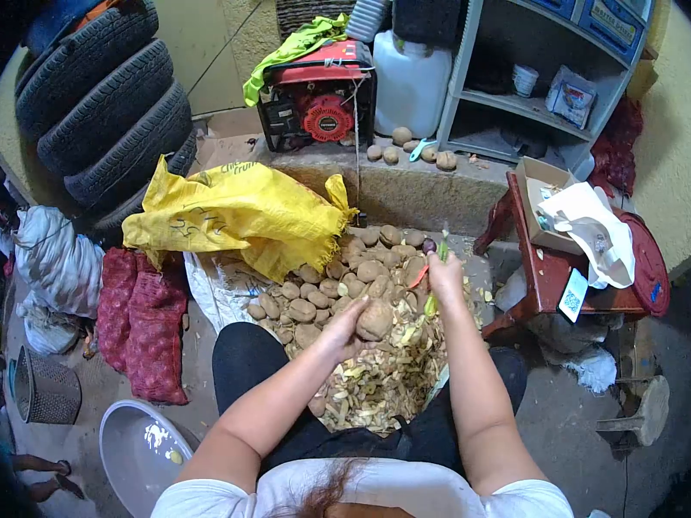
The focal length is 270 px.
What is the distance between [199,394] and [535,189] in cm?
135.3

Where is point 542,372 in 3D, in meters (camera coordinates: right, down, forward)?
(0.798, 0.466, 0.789)

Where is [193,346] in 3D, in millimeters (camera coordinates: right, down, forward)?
(-602, 340, 879)

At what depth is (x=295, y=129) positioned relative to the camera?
2.581 ft

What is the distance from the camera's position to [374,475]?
0.216 m

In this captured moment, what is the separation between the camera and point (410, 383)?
71.2 centimetres

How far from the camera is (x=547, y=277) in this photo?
0.511m

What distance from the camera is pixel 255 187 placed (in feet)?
2.192

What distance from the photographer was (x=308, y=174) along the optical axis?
872 mm

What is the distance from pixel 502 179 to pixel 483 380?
0.741 m

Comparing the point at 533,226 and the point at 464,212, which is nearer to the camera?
the point at 533,226

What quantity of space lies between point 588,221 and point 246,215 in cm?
91.4

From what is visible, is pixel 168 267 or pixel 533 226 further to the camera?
pixel 168 267

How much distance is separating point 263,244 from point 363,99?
1.771 ft

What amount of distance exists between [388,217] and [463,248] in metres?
0.339

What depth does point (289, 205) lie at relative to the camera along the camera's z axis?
2.186ft

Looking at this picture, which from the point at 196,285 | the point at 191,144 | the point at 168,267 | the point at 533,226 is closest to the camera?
the point at 533,226

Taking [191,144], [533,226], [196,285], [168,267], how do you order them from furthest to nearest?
1. [191,144]
2. [168,267]
3. [196,285]
4. [533,226]

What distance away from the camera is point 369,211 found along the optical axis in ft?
3.327

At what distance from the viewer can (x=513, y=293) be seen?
0.844 meters

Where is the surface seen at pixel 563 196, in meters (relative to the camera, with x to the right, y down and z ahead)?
(0.630, -0.188, 0.563)

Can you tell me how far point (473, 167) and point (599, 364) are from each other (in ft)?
3.474

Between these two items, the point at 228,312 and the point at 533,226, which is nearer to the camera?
the point at 533,226
